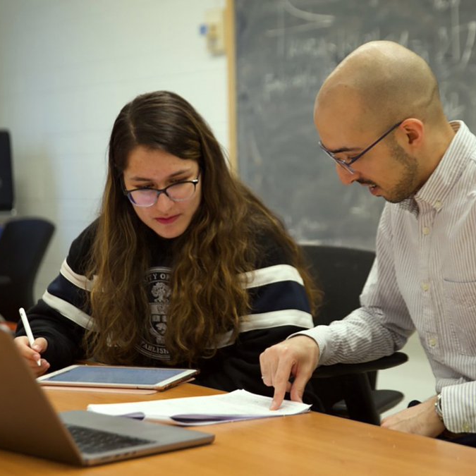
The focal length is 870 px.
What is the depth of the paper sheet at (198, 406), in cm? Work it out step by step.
Endpoints: (87, 406), (309, 410)
True size ≈ 32.7 cm
Size in the image = √((309 - 87)² + (410 - 406)²) = 222 px
Depth = focal length × true size / size in the image = 870 × 32.7 / 222 = 128.1 cm
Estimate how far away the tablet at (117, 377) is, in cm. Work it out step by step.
Endpoints: (46, 374), (187, 380)
True size ≈ 24.7 cm
Size in the image = √((187 - 46)² + (380 - 374)²) = 141 px
Depth = focal length × true size / size in the image = 870 × 24.7 / 141 = 152.4 cm
